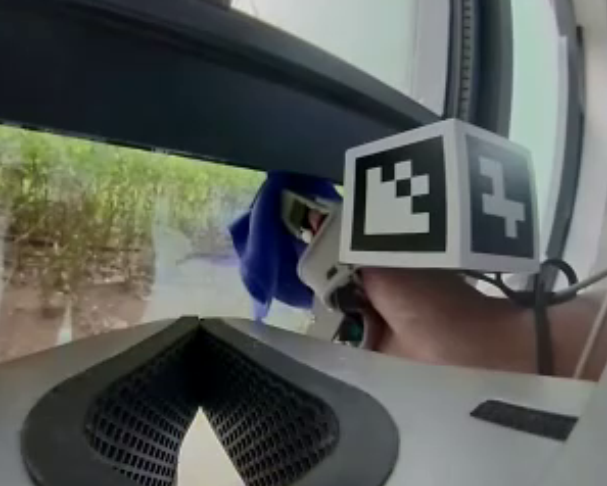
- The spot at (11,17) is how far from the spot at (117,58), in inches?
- Approximately 2.4 inches.
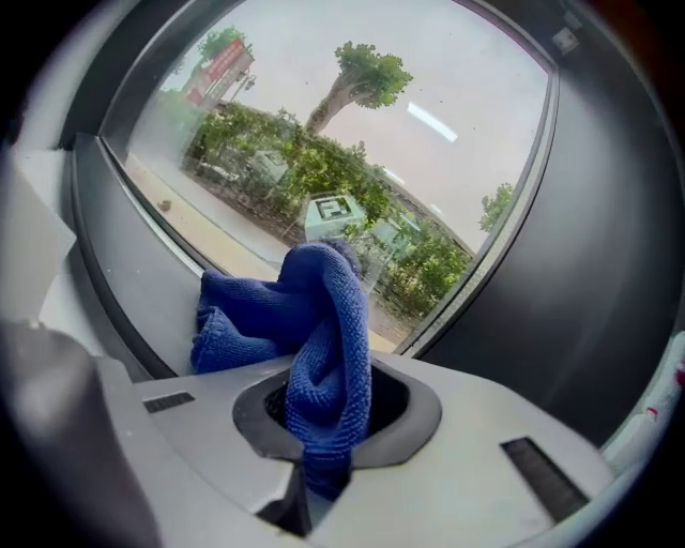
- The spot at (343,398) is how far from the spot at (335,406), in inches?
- Approximately 0.2 inches.
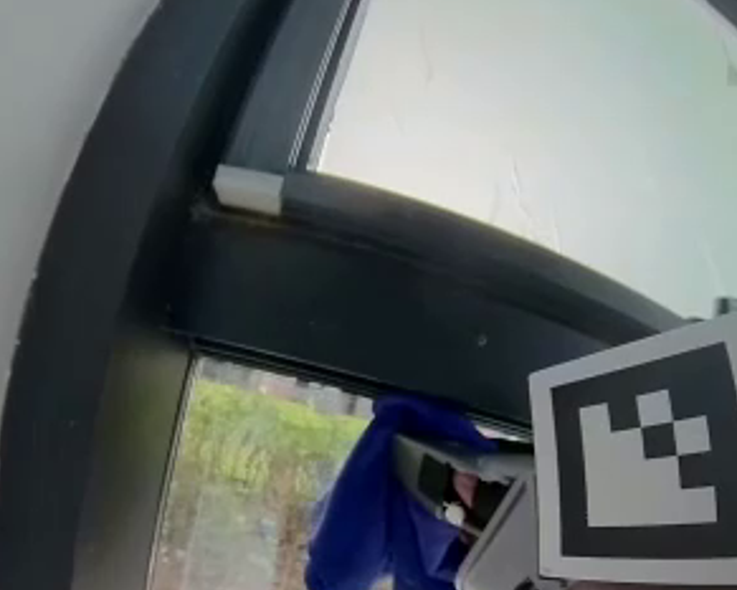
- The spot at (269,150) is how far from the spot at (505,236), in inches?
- Approximately 4.8 inches.
